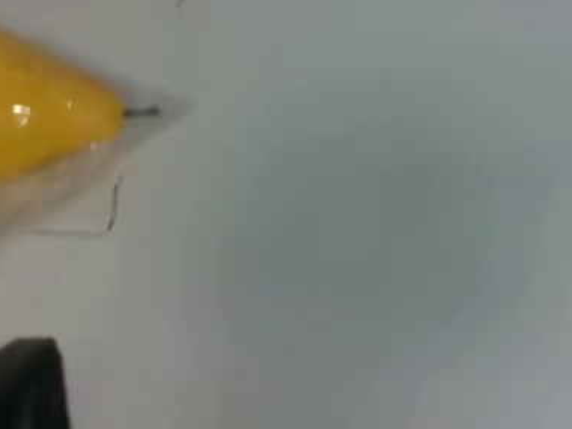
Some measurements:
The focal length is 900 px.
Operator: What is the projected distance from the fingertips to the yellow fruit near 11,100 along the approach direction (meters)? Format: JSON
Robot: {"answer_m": 0.328}
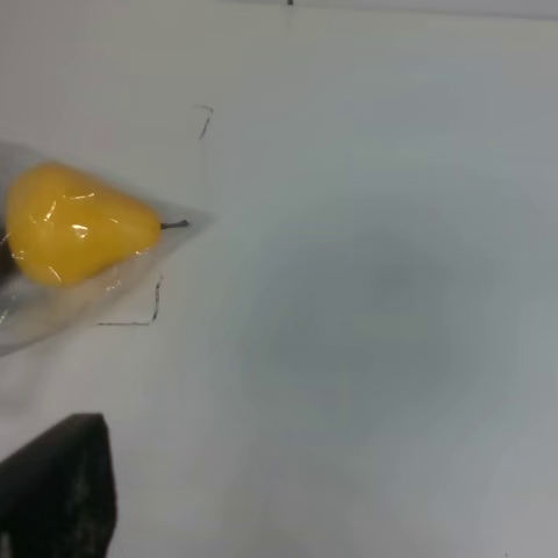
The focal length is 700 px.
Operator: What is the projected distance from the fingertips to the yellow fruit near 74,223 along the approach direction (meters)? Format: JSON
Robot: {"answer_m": 0.323}
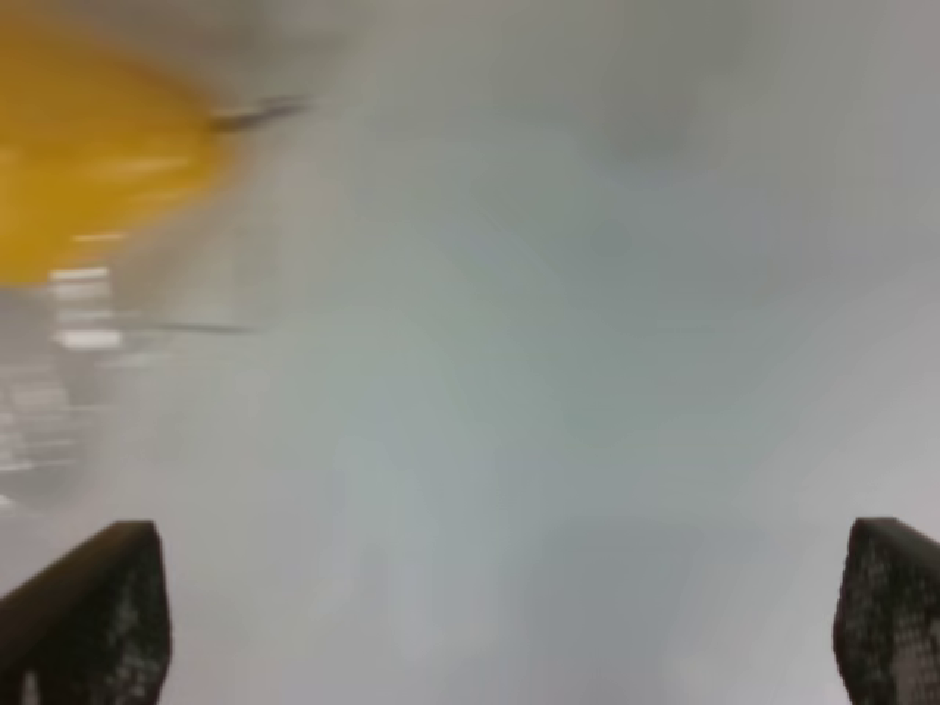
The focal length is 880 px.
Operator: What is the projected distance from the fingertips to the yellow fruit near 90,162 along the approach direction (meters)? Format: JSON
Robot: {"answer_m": 0.140}
